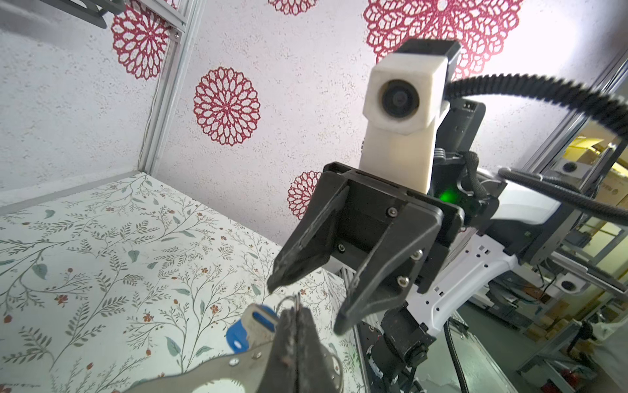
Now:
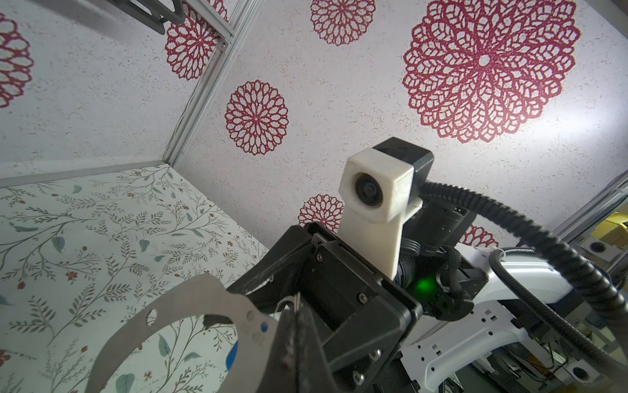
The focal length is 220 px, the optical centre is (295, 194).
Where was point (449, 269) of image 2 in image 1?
moved
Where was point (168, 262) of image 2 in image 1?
[163, 267]
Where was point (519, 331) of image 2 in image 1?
[510, 258]
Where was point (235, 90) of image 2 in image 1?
[199, 81]
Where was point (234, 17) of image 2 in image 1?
[182, 2]
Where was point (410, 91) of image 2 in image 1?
[376, 50]
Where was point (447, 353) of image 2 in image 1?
[449, 291]
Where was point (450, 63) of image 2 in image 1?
[410, 13]
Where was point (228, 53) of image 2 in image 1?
[183, 43]
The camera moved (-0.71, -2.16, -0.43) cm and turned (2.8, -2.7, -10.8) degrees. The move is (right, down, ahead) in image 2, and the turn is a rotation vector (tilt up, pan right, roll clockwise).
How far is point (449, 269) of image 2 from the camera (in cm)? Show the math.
Match in image 1: it moved, so can't triangulate
Depth by eye ~ 21.8 cm
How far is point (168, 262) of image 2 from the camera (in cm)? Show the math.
Match in image 1: (163, 267)
Lens distortion: small
Corrected for the turn = (163, 267) rotated by (-2.8, 2.7, 10.8) degrees = (163, 252)
Shift in y = 252 - 262 = -10 px
Pixels from centre = 252 - 194 = 58 px
Depth = (focal length * move down - pixels from centre * move ahead) / shift = (220 * (-2.16) - 58 * (-0.43)) / (-10) = (-475.2 - (-24.94)) / (-10) = -450.26 / (-10) = 45.0 cm
